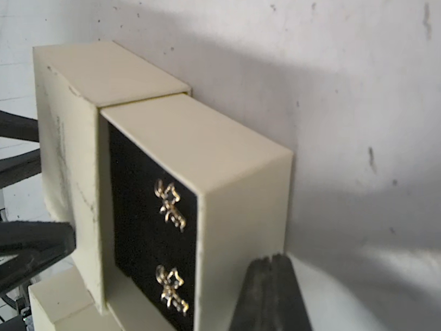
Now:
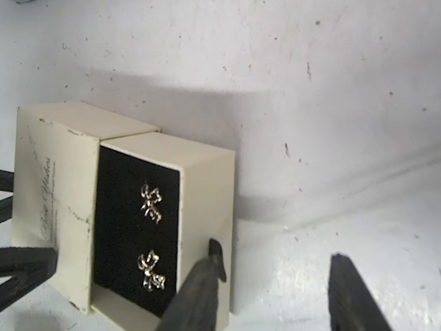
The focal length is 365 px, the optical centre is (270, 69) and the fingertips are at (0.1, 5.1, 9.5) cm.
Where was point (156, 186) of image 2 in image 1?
[171, 183]
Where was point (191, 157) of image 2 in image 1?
[217, 173]
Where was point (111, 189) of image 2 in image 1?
[123, 170]
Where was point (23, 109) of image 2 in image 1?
[38, 51]
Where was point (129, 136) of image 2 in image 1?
[142, 101]
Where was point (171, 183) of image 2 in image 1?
[187, 195]
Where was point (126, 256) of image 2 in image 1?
[147, 254]
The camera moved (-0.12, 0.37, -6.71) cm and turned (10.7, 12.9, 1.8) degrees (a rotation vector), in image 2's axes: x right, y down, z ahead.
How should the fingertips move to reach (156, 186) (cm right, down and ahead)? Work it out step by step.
In image 1: (171, 183)
Lens distortion: small
Corrected for the turn = (171, 183) rotated by (-10.7, -12.9, -1.8) degrees = (67, 285)
Shift in y = 285 - 186 = 99 px
Pixels from centre = 285 - 69 = 216 px
Depth = (focal length · move down - pixels from centre · move ahead) / shift = (365 · 0.37 - 216 · (-6.71)) / 99 = (135.05 - (-1449.36)) / 99 = 1584.41 / 99 = 16.0 cm
Right of the camera ≈ -5.0 cm
Down from the camera ≈ 4.8 cm
Offset = (right, down, depth) - fingertips = (-5.0, 4.8, 16.0) - (0.1, 5.1, 9.5) = (-5.1, -0.3, 6.5) cm
Would the fingertips close on that exact spot? no
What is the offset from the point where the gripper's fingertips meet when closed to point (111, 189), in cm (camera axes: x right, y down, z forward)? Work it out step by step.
In image 1: (123, 170)
Lens distortion: small
Corrected for the turn = (123, 170) rotated by (-10.7, -12.9, -1.8) degrees = (3, 276)
Shift in x = 3 - 111 = -108 px
Pixels from centre = 3 - 270 = -267 px
Depth = (focal length · move right - pixels from centre · move ahead) / shift = (365 · (-0.12) - (-267) · (-6.71)) / (-108) = (-43.8 - 1791.57) / (-108) = -1835.37 / (-108) = 17.0 cm
Right of the camera ≈ -7.4 cm
Down from the camera ≈ 5.2 cm
Offset = (right, down, depth) - fingertips = (-7.4, 5.2, 17.0) - (0.1, 5.1, 9.5) = (-7.5, 0.1, 7.5) cm
Would the fingertips close on that exact spot? no
